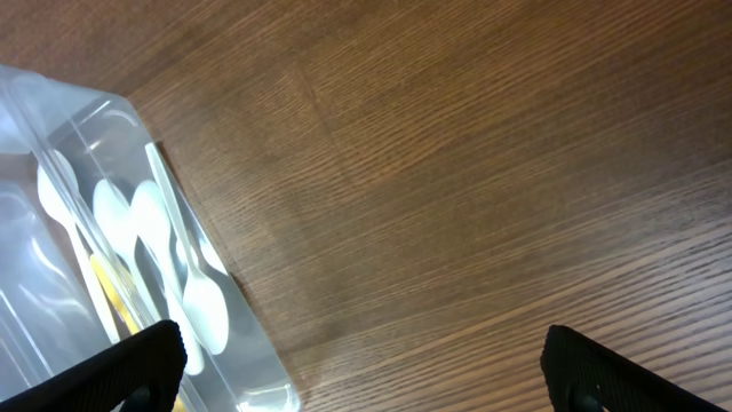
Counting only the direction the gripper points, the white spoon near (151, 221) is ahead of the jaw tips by 7.3 inches.
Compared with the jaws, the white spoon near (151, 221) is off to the left.
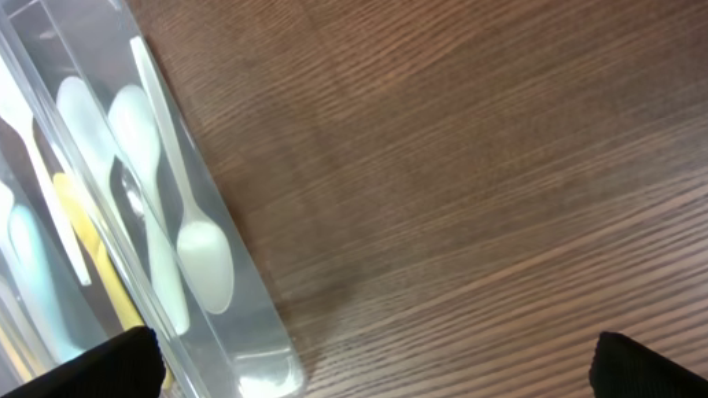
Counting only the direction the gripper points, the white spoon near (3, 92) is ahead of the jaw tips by 8.0 inches.
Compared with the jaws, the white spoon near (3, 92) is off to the left.
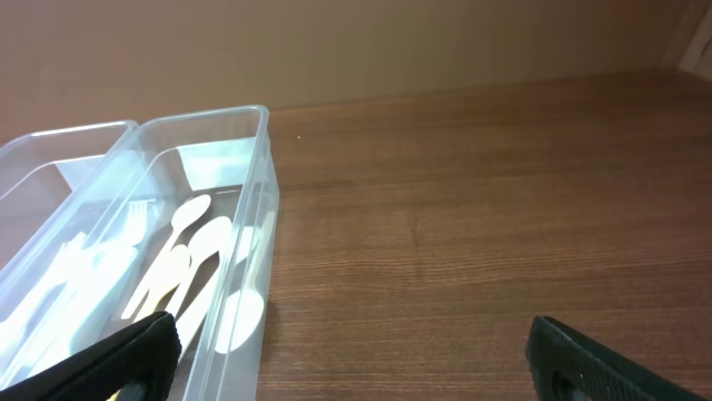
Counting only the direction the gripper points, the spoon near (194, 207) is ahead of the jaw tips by 10.9 inches.
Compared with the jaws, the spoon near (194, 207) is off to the left.
